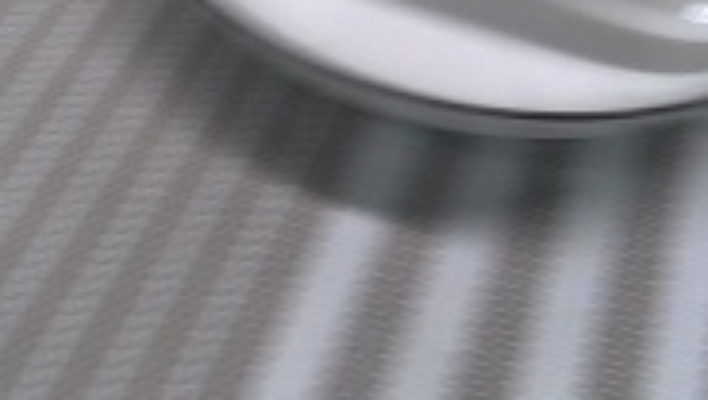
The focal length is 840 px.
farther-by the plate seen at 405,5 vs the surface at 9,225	30 mm.
